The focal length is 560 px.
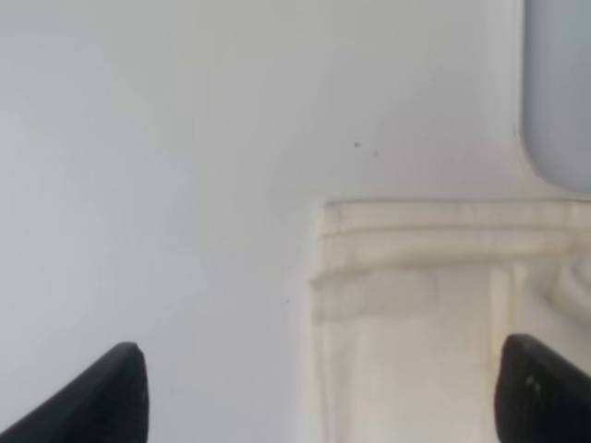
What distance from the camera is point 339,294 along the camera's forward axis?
0.820ft

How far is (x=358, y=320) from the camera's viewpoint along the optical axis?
0.825 ft

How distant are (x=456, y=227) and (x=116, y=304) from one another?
0.501ft

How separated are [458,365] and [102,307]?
0.526 ft

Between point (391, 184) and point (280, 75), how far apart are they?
67 millimetres

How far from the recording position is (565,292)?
0.257 meters

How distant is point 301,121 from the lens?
0.241 m

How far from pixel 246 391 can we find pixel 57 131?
13.8 cm

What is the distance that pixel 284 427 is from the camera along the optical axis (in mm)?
256

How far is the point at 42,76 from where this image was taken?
23.2cm

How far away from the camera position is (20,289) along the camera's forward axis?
0.790 feet

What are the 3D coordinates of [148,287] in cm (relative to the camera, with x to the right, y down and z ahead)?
(-6.3, 3.0, 24.5)

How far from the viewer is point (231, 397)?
25.3 centimetres

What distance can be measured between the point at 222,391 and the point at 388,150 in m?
0.130

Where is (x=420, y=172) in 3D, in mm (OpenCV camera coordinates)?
(56, -21, 247)

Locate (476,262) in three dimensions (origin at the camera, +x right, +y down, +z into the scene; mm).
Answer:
(81, 20, 253)

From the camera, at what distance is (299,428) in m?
0.256

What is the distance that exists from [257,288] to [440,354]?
89 millimetres
